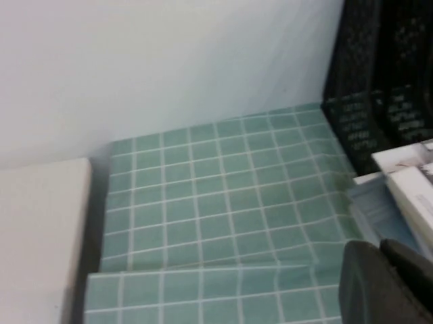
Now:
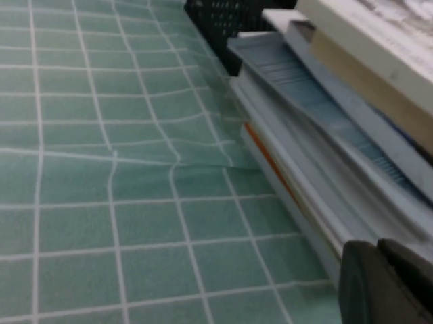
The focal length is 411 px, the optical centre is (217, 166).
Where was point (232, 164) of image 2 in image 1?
hidden
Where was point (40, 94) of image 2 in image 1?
[231, 213]
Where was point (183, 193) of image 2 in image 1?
[321, 284]
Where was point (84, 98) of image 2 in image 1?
[256, 211]
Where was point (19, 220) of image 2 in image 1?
[232, 305]
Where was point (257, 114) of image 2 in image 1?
[366, 237]
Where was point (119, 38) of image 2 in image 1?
[274, 151]
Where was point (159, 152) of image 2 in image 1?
[304, 257]
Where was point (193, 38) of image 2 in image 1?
[327, 140]
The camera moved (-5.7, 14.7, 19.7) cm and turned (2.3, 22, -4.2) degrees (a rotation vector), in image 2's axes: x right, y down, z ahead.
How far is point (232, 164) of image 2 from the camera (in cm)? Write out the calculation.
Same point in image 1: hidden, so can't triangulate
Estimated depth ≈ 34.8 cm
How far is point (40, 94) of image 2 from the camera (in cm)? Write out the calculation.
Same point in image 1: (231, 213)
Lens distortion: small
Corrected for the turn = (231, 213) rotated by (-2.3, -22, 4.2) degrees = (62, 228)
Disparity in y = 228 - 94 = 134 px
Pixels from centre = 228 - 166 = 62 px
Depth = (focal length * move down - pixels from centre * move ahead) / disparity = (411 * 14.7 - 62 * 19.7) / 134 = (6041.7 - 1221.4) / 134 = 4820.3 / 134 = 36.0 cm
